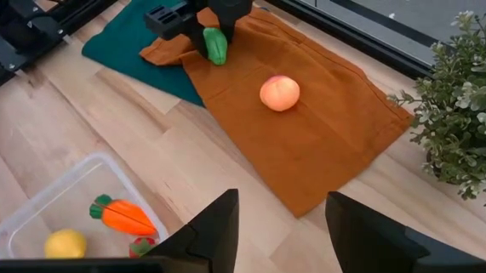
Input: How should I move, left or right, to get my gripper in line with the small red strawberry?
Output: left
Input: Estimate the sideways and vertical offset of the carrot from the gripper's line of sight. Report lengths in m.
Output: left 0.176 meters, down 0.137 meters
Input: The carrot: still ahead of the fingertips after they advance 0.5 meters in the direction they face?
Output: no
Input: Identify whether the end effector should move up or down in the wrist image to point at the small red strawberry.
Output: down
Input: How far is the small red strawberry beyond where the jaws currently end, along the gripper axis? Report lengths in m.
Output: approximately 0.181 meters
